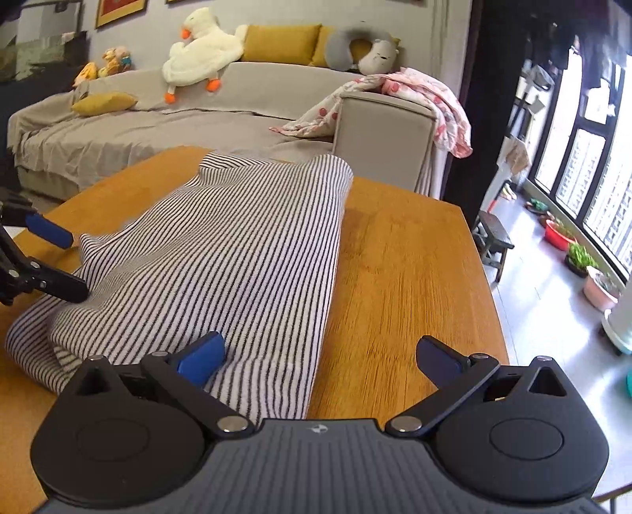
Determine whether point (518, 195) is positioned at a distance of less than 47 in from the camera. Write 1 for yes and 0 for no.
0
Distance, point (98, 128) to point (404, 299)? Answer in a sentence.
A string stretched from point (98, 128) to point (404, 299) would measure 59.7 in.
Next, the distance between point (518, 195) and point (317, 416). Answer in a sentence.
Point (518, 195) and point (317, 416) are 146.5 in apart.
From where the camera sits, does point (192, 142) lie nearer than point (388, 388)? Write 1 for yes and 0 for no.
0
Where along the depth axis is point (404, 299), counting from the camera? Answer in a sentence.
Measured from the camera, point (404, 299) is 9.2 in away.
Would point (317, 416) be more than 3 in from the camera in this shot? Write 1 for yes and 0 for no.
1
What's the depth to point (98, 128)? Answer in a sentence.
Seen from the camera, point (98, 128) lies at a depth of 38.6 in.
